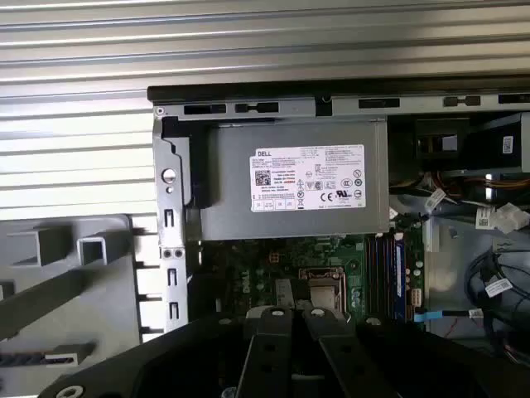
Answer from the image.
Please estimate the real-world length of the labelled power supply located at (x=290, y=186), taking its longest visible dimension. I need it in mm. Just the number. 122
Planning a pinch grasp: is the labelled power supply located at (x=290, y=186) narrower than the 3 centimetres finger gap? nope
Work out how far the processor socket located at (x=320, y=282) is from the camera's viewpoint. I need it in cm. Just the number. 36.8
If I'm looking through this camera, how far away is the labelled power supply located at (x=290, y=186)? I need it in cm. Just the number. 22.3
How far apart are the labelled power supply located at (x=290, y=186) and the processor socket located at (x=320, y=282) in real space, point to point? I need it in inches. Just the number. 7.2
